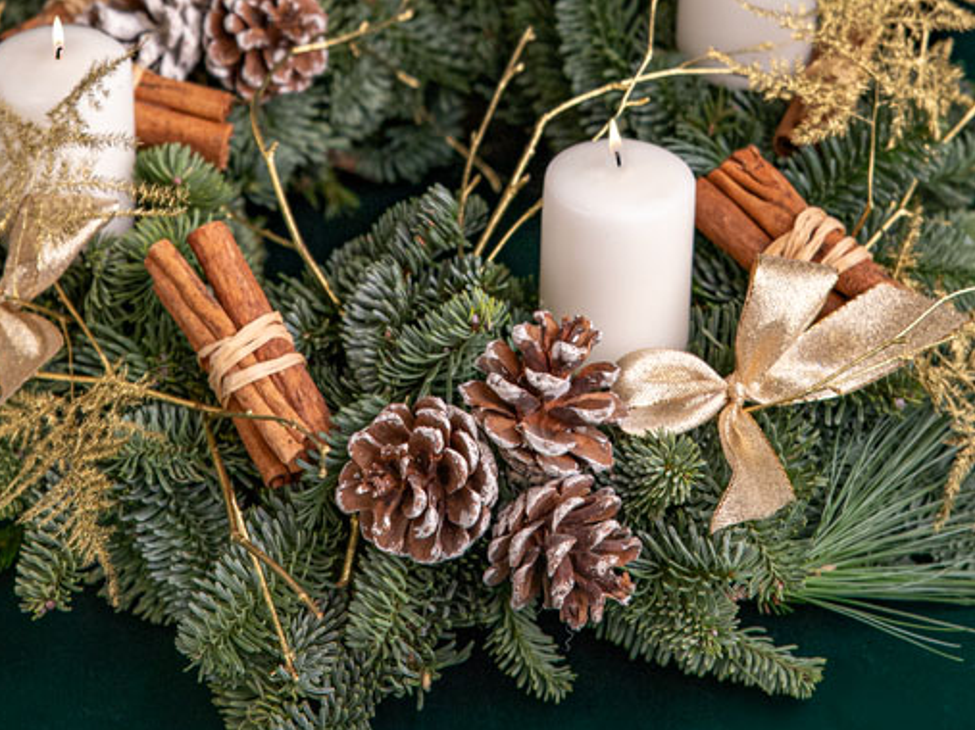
Input: Looking at the picture, what's the actual width of the cinnamon stick bundle at (x=220, y=323)?
Output: Around 1.3 in.
Input: how long is the cinnamon stick at (x=206, y=333) actually, not in the image
Output: Around 4.0 in.
Input: Figure out the length of the cinnamon stick bundle at (x=220, y=323).
Output: Around 4.0 in.
